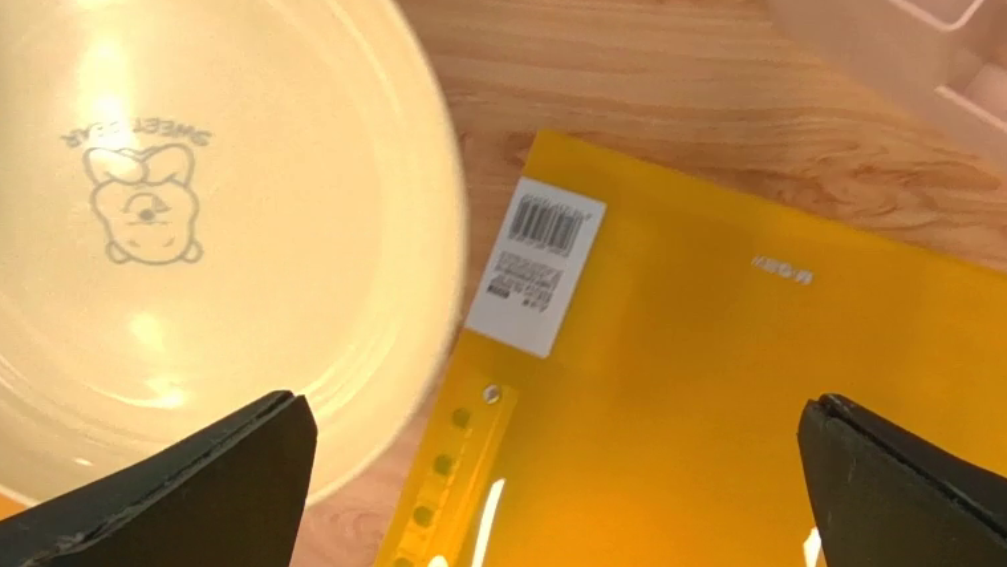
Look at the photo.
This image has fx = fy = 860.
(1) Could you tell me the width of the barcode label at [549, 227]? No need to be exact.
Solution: Around 4 cm, I'd say.
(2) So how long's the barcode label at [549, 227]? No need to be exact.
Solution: 7 cm.
